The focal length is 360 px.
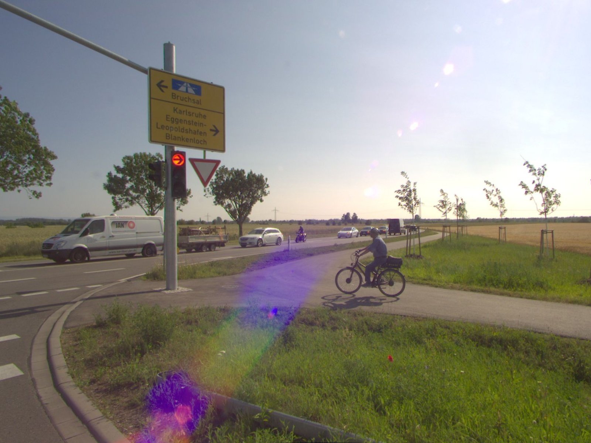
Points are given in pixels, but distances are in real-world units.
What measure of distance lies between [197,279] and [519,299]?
9.34 meters

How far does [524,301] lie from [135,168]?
38.1 m

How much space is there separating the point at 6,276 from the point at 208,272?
6686mm

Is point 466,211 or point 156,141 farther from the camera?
point 466,211

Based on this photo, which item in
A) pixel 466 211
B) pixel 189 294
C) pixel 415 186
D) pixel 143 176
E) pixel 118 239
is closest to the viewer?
pixel 189 294

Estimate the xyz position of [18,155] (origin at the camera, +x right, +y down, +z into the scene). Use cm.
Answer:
(-2155, -495, 2996)

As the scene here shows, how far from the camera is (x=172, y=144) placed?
9.31 meters

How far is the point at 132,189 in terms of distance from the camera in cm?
3748

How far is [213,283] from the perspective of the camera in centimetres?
1072

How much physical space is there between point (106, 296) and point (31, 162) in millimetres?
29913

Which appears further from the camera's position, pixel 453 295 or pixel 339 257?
pixel 339 257

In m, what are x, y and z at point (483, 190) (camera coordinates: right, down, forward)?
(19.03, -3.01, 35.49)

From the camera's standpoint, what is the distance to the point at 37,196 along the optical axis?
30560 mm

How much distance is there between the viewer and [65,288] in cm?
974

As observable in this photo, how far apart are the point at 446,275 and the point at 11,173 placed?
29842 mm

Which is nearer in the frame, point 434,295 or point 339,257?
point 434,295

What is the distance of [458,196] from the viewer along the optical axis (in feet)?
149

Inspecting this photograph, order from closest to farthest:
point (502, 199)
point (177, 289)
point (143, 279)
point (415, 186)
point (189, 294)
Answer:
point (189, 294) → point (177, 289) → point (143, 279) → point (415, 186) → point (502, 199)

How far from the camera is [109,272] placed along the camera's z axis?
43.7ft

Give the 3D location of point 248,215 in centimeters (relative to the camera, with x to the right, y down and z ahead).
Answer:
(-669, -90, 5292)

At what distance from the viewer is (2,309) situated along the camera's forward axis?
7.23 m

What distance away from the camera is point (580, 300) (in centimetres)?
864

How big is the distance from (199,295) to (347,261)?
11066 mm
